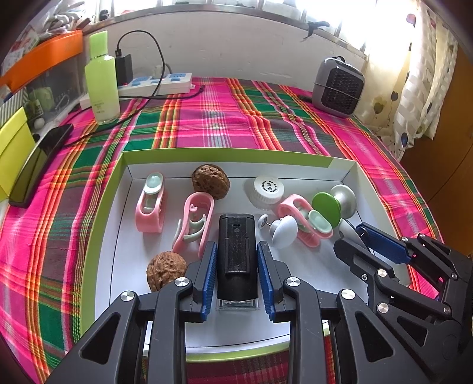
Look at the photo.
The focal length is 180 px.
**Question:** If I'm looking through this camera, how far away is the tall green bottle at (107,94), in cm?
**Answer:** 18.4 cm.

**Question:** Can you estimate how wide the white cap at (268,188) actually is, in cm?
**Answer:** 2.5 cm.

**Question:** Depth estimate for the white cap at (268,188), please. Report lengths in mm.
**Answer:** 149 mm.

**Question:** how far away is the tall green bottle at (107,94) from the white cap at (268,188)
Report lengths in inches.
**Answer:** 10.4 in.

